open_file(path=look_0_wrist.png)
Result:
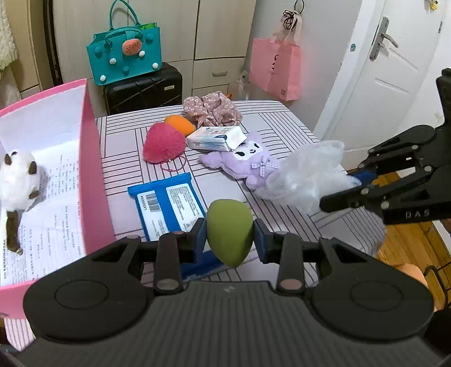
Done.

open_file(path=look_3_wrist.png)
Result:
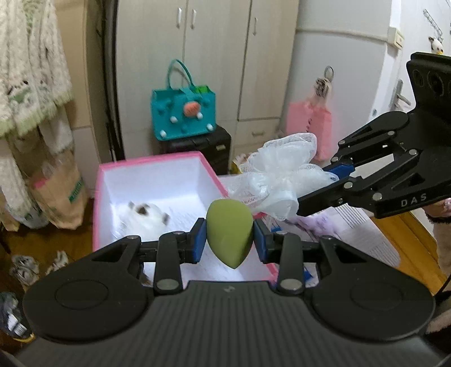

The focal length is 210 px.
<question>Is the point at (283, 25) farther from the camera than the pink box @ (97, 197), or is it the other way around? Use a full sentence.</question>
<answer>Of the pair the point at (283, 25) and the pink box @ (97, 197), the one farther out is the point at (283, 25).</answer>
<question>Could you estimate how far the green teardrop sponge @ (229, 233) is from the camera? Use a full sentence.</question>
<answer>The green teardrop sponge @ (229, 233) is at a depth of 13.8 centimetres.</answer>
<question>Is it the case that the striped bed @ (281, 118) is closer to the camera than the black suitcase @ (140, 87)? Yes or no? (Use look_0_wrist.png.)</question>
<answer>yes</answer>
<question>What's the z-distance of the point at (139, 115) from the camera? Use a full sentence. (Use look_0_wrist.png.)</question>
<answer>The depth of the point at (139, 115) is 36.3 centimetres.</answer>
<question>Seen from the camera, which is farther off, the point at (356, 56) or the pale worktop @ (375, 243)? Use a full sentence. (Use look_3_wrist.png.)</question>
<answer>Seen from the camera, of the point at (356, 56) and the pale worktop @ (375, 243) the further one is the point at (356, 56).</answer>
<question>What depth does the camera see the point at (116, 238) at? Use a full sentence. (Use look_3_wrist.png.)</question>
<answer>The point at (116, 238) sits 33.1 centimetres from the camera.</answer>
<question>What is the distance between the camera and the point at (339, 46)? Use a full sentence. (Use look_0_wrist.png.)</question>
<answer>The distance from the camera to the point at (339, 46) comes out to 60.3 centimetres.</answer>
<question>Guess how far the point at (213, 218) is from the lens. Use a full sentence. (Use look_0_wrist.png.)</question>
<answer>Looking through the camera, the point at (213, 218) is about 14.5 centimetres away.</answer>
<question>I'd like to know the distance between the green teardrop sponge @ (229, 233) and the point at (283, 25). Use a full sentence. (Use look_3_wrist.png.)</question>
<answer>Between the green teardrop sponge @ (229, 233) and the point at (283, 25), the distance is 128.4 centimetres.</answer>
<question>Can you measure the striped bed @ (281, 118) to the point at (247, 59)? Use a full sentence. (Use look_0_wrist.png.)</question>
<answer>A straight line from the striped bed @ (281, 118) to the point at (247, 59) would be 90.4 centimetres long.</answer>
